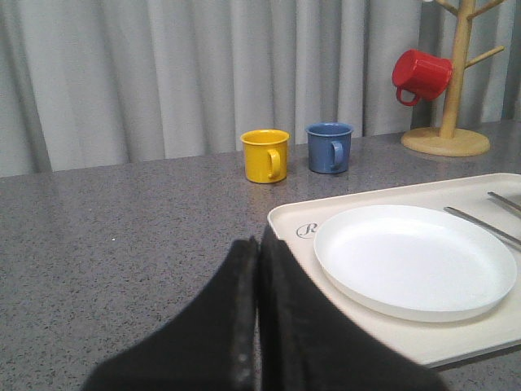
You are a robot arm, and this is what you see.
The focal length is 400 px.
[request] What's the grasp width for the red mug?
[reply] 0.10 meters
[request] Can you measure the red mug at (x=421, y=75) to the wooden mug tree at (x=446, y=140)?
[reply] 0.15 meters
